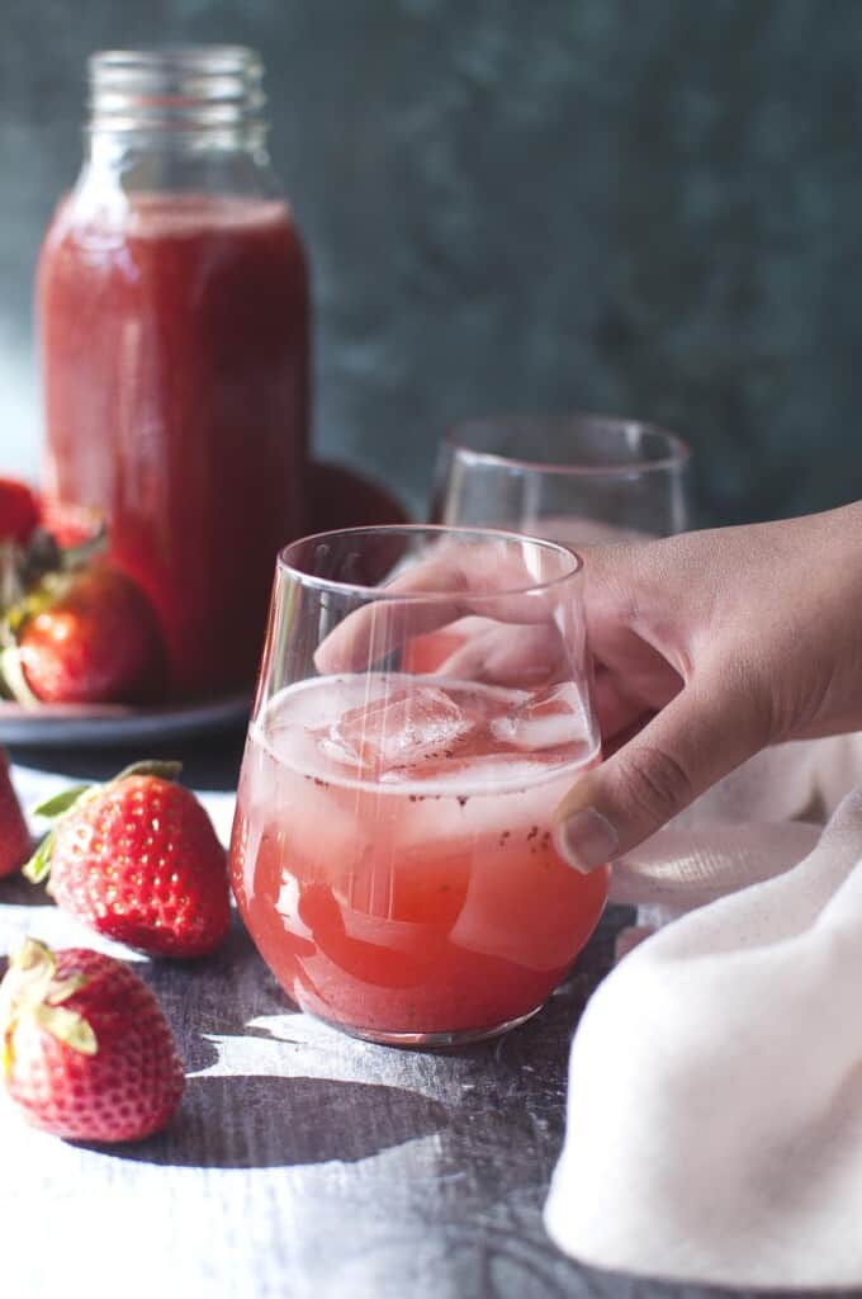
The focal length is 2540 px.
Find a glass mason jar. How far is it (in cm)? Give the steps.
Position in the image: (181, 348)
Edges: (161, 52), (203, 691)
Span in pixels = sqrt((203 - 161)^2 + (691 - 52)^2) = 640 px
Real span ≈ 19.8 cm
Depth = focal length * real span / span in pixels = 2540 * 19.8 / 640 = 78.6 cm
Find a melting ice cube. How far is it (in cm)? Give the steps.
Position in the image: (397, 731)
Edges: (322, 749), (465, 714)
Span in pixels = sqrt((465 - 322)^2 + (749 - 714)^2) = 147 px
Real span ≈ 3.1 cm
Depth = focal length * real span / span in pixels = 2540 * 3.1 / 147 = 53.6 cm
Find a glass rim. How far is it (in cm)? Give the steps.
Position in the image: (434, 594)
Edges: (275, 562), (582, 562)
Span in pixels = 582 - 275 = 307 px
Real span ≈ 6.5 cm
Depth = focal length * real span / span in pixels = 2540 * 6.5 / 307 = 53.8 cm
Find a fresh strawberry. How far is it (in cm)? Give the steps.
Position in the image: (137, 861)
Edges: (58, 797), (222, 936)
Span in pixels = sqrt((222 - 58)^2 + (936 - 797)^2) = 215 px
Real span ≈ 5.1 cm
Depth = focal length * real span / span in pixels = 2540 * 5.1 / 215 = 60.3 cm
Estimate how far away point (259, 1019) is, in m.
0.586
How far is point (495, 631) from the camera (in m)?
0.544
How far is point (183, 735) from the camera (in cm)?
74.5
